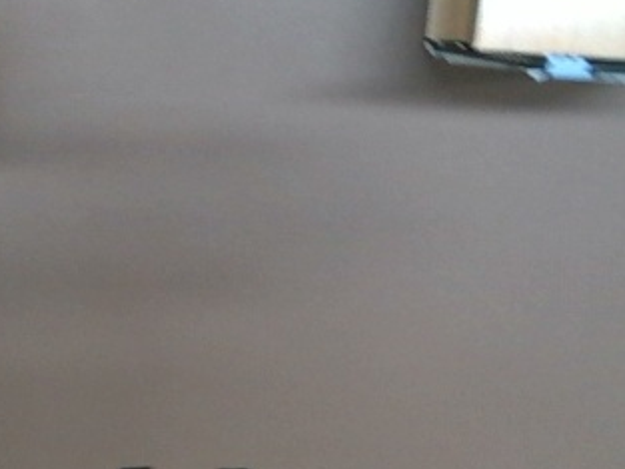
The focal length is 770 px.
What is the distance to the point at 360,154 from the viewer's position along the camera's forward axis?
583 mm

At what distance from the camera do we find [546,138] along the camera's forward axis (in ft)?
1.912

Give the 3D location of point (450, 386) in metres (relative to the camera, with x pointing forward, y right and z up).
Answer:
(0.633, 0.109, -0.122)

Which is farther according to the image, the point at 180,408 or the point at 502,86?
the point at 180,408

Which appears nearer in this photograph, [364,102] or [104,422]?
[364,102]

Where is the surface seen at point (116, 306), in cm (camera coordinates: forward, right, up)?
(60.9, -15.8, -5.8)

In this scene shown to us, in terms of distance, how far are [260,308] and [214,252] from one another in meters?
0.058

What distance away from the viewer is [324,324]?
2.023ft

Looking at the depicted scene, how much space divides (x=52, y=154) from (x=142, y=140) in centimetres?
7.1

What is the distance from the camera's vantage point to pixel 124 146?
57.6cm

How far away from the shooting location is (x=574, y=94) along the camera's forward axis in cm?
57.5

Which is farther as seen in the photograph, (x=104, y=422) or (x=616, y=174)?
(x=104, y=422)

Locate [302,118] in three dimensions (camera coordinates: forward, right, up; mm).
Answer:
(574, -9, 86)

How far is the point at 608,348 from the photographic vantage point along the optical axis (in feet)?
2.057

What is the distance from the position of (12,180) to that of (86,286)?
10.2 cm

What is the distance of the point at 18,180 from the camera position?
581 millimetres

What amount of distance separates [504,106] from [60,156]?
13.16 inches

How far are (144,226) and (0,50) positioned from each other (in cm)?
17.1

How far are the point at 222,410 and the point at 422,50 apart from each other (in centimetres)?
32.5

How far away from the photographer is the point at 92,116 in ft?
1.869

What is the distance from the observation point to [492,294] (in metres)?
0.613
